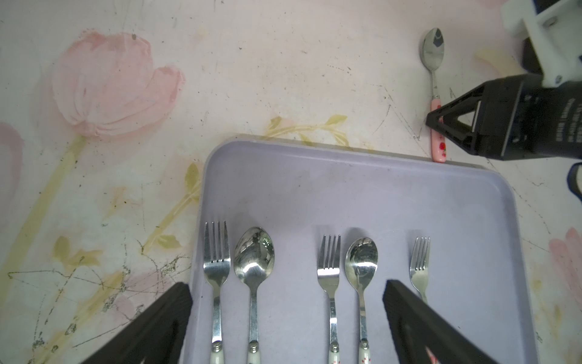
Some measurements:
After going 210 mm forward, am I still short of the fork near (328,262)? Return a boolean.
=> false
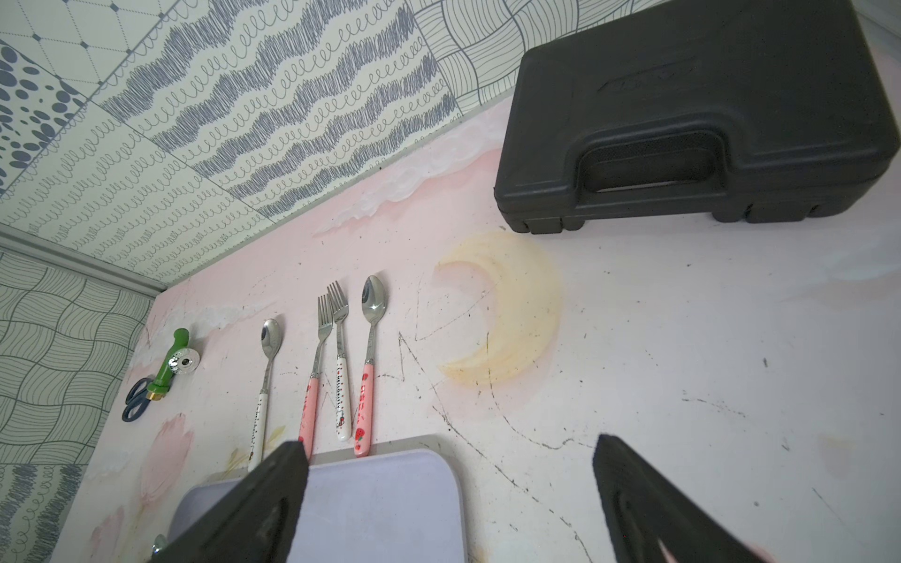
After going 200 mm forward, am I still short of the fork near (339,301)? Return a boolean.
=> true
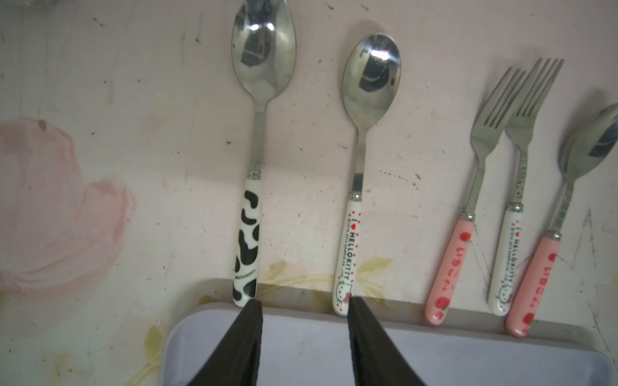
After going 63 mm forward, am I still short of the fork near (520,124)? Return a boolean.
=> true
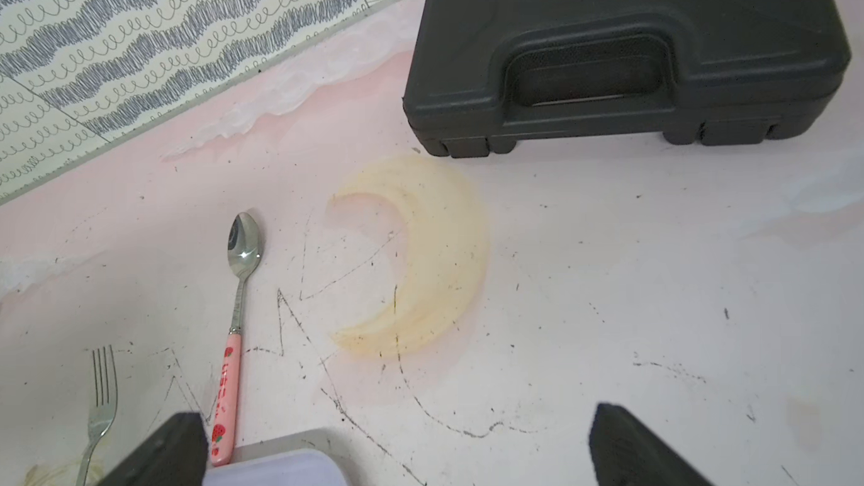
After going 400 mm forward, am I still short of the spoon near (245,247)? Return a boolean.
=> false
